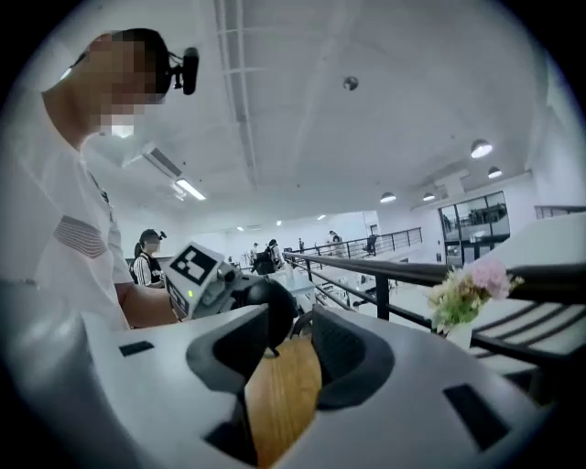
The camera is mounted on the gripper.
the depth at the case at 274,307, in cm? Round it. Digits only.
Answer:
19
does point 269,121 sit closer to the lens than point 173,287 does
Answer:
no
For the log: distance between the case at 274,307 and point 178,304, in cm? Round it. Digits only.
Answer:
15
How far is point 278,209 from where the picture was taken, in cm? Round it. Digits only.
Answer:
462
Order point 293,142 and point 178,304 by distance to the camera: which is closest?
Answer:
point 178,304
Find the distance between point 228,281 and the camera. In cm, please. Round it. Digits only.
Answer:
20
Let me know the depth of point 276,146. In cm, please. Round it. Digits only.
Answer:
277
